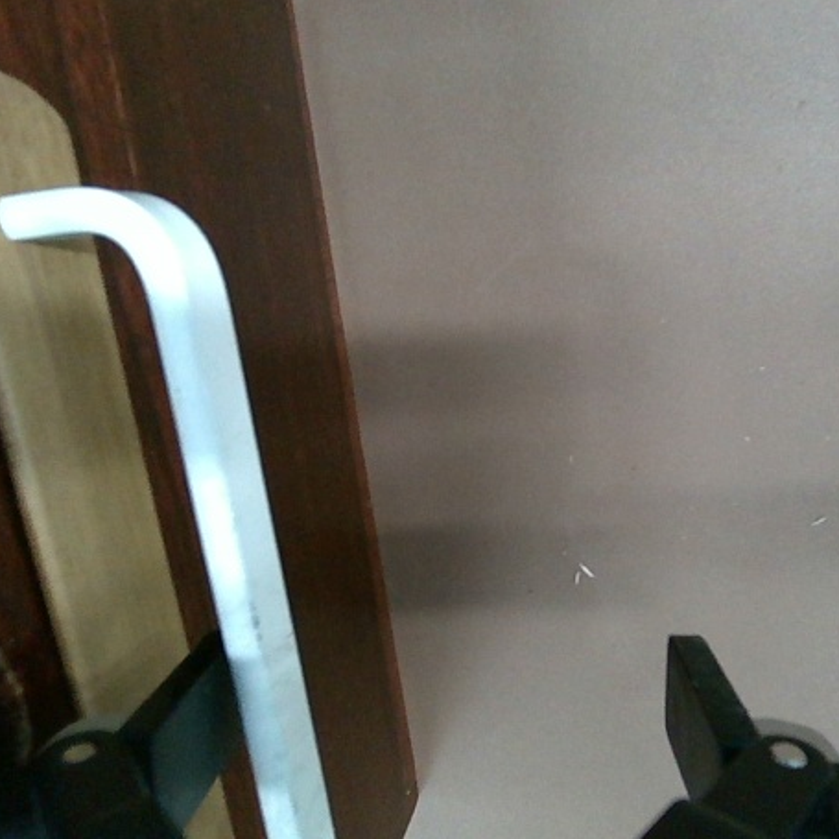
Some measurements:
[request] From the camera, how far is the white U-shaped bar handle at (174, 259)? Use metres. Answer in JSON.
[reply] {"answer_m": 0.117}
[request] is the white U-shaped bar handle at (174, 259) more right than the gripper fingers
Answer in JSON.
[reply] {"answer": false}
